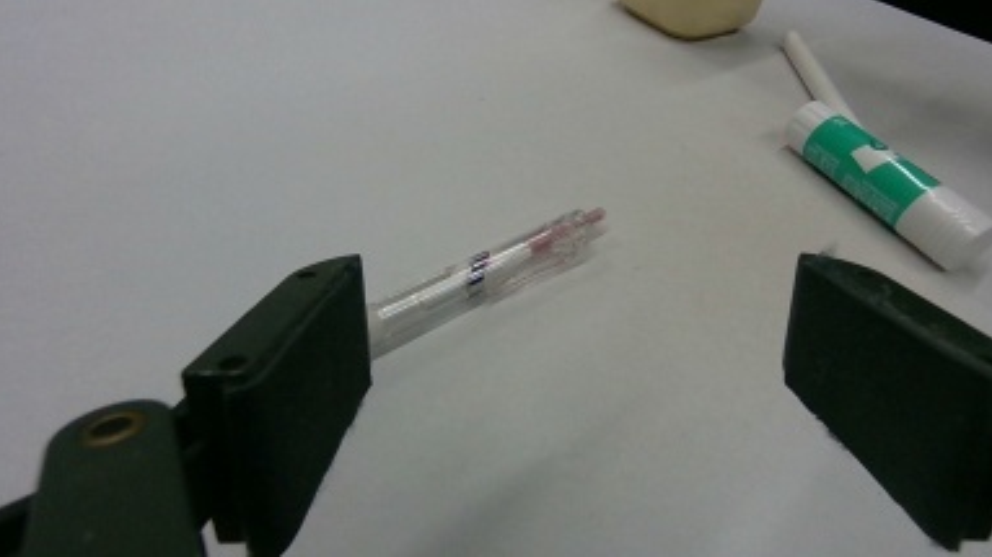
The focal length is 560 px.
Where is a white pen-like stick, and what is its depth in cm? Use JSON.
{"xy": [809, 71], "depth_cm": 35.1}
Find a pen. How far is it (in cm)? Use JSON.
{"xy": [542, 252], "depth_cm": 20.6}
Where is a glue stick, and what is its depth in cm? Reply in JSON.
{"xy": [915, 205], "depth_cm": 23.0}
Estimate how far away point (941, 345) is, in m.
0.068
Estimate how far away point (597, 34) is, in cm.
36.6
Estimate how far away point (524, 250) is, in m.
0.205
